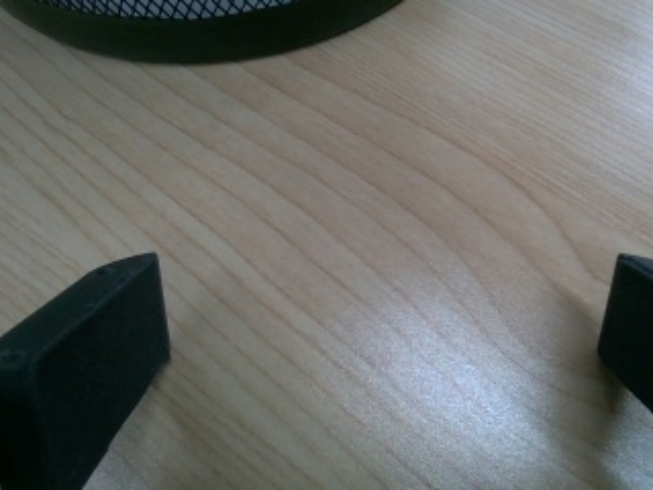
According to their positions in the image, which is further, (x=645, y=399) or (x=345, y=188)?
(x=345, y=188)

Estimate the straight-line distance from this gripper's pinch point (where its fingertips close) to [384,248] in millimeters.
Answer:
6

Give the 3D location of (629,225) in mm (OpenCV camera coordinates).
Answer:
(80, -5, 113)

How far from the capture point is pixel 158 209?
0.117m

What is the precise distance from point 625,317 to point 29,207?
139mm

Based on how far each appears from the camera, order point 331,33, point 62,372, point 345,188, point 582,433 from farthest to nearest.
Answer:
point 331,33 → point 345,188 → point 582,433 → point 62,372

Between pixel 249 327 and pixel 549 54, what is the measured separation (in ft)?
0.412

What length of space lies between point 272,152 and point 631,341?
95mm

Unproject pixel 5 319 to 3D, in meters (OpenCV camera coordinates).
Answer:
(-0.074, 0.017, 0.104)

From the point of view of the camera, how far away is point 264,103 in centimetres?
13.3

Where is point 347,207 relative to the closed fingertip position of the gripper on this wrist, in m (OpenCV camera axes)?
(-0.007, -0.016, 0.005)

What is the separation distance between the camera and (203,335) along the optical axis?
10.3 centimetres

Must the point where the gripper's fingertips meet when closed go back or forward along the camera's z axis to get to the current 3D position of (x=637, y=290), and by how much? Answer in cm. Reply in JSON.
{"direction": "back", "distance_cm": 3.7}

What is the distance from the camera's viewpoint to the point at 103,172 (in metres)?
0.122

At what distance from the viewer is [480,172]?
12.1 cm

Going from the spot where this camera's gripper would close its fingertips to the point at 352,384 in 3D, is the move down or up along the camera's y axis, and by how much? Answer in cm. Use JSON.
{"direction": "down", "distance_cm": 2.4}

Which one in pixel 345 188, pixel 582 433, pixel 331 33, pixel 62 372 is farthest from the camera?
pixel 331 33

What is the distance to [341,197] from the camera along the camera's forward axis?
0.388 feet

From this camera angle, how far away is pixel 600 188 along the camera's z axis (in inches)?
4.64

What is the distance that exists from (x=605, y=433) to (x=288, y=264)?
0.080 metres

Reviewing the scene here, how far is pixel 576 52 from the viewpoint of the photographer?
13.9cm

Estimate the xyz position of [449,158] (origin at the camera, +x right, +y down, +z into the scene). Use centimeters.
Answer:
(3.5, -2.4, 12.3)

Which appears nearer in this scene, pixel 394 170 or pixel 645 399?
pixel 645 399

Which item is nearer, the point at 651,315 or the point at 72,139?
the point at 651,315

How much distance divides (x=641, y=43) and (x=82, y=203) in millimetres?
177

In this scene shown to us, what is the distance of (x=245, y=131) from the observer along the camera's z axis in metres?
0.128

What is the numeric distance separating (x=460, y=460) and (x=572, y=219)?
0.221ft
